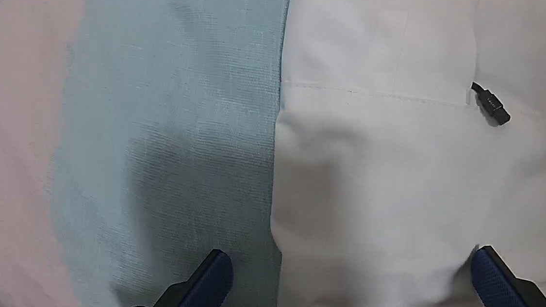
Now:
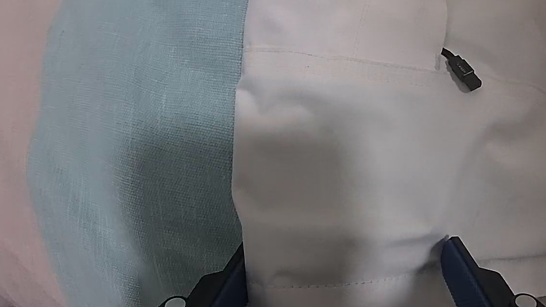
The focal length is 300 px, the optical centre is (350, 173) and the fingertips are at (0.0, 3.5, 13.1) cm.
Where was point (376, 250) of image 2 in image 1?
[411, 279]
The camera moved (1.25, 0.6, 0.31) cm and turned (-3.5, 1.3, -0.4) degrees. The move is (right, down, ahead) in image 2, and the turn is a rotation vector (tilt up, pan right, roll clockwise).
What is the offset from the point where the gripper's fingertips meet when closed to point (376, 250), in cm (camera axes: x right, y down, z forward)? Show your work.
Same point in image 1: (411, 279)
Lens distortion: too large to triangulate
Depth by eye: about 10.2 cm
Right of the camera = (x - centre x) * depth / focal length = (376 - 350) * 10.2 / 300 = 0.9 cm
Down from the camera = (y - centre y) * depth / focal length = (250 - 173) * 10.2 / 300 = 2.6 cm
From the fingertips = (right, down, depth) - fingertips = (0.9, 2.6, 10.2) - (0.0, 3.5, 13.1) = (0.9, -0.9, -2.9) cm
Between the fingers? maybe
